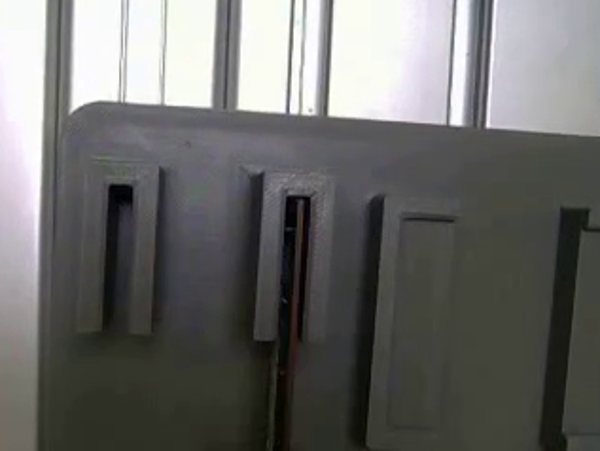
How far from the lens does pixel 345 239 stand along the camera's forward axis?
0.173 meters

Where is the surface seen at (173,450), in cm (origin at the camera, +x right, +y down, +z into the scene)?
(-3.0, 5.2, 17.0)

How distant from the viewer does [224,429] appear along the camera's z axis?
0.171 metres

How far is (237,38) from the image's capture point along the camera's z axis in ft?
0.590

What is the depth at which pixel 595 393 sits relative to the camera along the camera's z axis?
0.179 metres

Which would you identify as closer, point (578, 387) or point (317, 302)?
point (317, 302)

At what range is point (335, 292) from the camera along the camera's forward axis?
0.174 m

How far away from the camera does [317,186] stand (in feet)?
0.510

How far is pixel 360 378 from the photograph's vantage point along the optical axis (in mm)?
176

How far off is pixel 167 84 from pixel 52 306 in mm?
58

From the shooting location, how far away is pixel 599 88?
0.636ft

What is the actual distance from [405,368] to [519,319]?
0.031 m

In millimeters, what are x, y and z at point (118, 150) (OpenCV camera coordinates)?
(-41, -17, 166)

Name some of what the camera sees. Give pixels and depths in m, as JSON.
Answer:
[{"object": "grey tray", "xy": [180, 442], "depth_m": 0.170}]

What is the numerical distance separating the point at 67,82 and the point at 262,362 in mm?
80

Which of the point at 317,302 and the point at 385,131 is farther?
the point at 385,131

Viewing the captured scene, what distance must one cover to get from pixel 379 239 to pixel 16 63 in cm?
9.3
